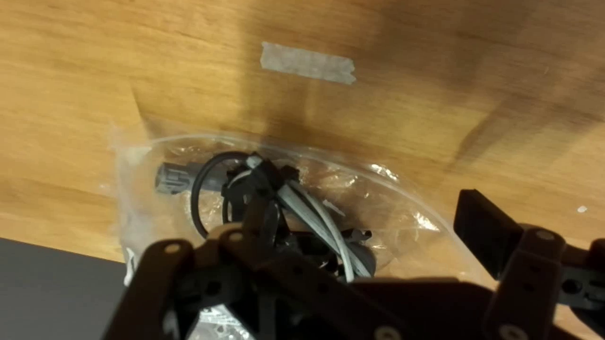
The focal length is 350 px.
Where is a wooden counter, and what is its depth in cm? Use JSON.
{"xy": [71, 95], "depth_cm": 18.3}
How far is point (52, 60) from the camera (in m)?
0.166
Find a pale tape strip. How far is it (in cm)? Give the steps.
Location: (307, 62)
Endpoints: (261, 54), (353, 73)
Apparent size = √((353 - 261)² + (73 - 54)²) = 94 px
Real size ≈ 3.9 cm
Depth = focal length × real size / apparent size = 350 × 3.9 / 94 = 14.5 cm
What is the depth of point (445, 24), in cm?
12.4
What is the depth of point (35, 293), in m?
0.431
